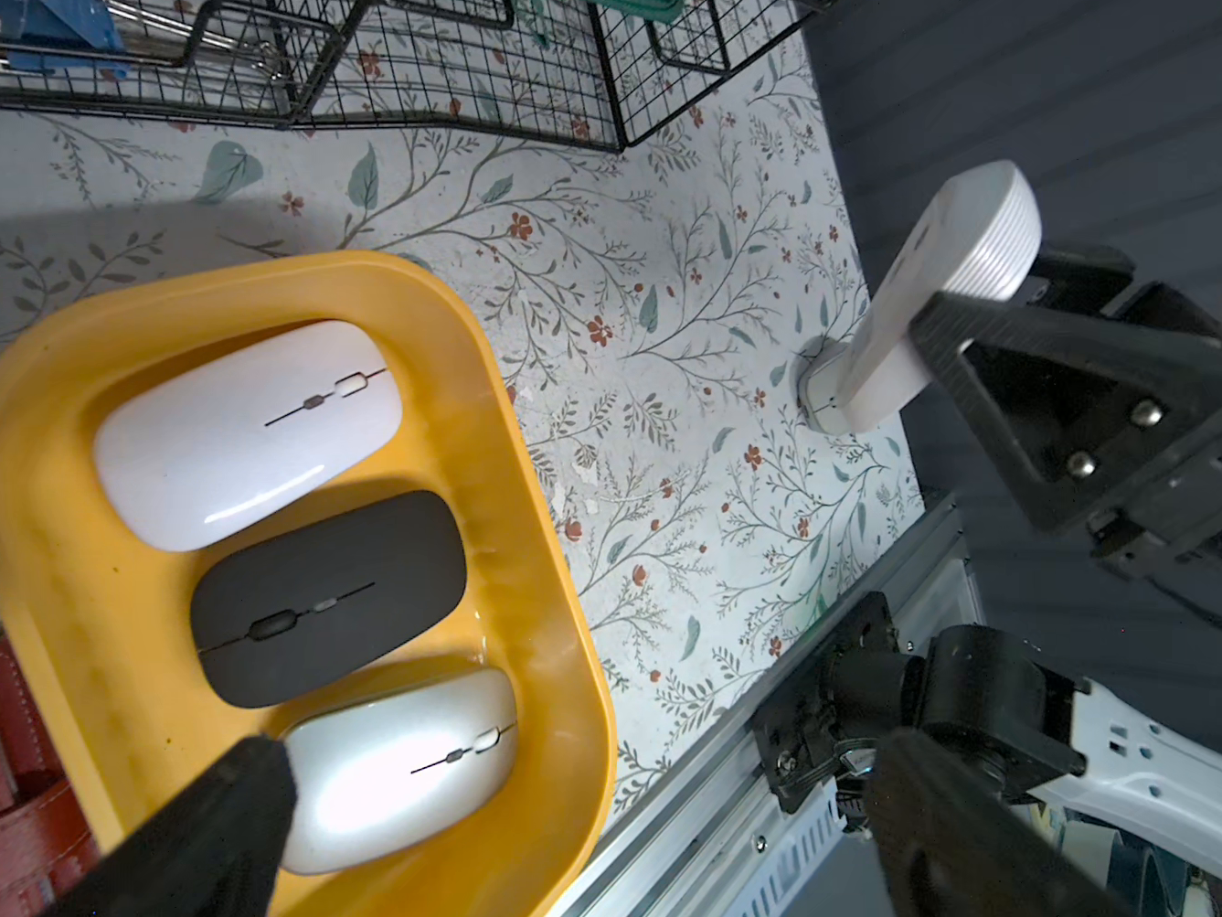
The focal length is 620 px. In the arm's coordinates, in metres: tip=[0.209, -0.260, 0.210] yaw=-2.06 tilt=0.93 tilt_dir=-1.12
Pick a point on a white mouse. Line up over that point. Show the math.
White mouse: at (240, 434)
Where the gripper would land: (285, 656)
Offset right in the image ≈ -0.023 m
Offset up in the image ≈ 0.074 m
Image right, in the arm's axes = (cos(yaw), sin(yaw)) = (cos(-2.06), sin(-2.06)) = (-0.470, -0.883)
Image up, in the arm's axes = (-sin(yaw), cos(yaw)) = (0.883, -0.470)
Move = offset right × image right + offset up × image up = -0.023 × (-0.470, -0.883) + 0.074 × (0.883, -0.470) = (0.076, -0.014) m
Goal = tip + move = (0.209, -0.260) + (0.076, -0.014) = (0.285, -0.274) m
Length of the move = √(0.076² + (-0.014)²) = 0.077 m
Lined up before moving (within 0.02 m)? 0.077 ≥ 0.02, so no
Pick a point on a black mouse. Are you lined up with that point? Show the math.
Black mouse: at (320, 598)
Where the gripper would land: (285, 656)
Offset right in the image ≈ 0.009 m
Offset up in the image ≈ 0.019 m
Image right, in the arm's axes = (cos(yaw), sin(yaw)) = (cos(-2.06), sin(-2.06)) = (-0.470, -0.883)
Image up, in the arm's axes = (-sin(yaw), cos(yaw)) = (0.883, -0.470)
Move = offset right × image right + offset up × image up = 0.009 × (-0.470, -0.883) + 0.019 × (0.883, -0.470) = (0.013, -0.017) m
Goal = tip + move = (0.209, -0.260) + (0.013, -0.017) = (0.222, -0.277) m
Length of the move = √(0.013² + (-0.017)²) = 0.021 m
Lined up (within 0.02 m)? 0.021 ≥ 0.02, so no
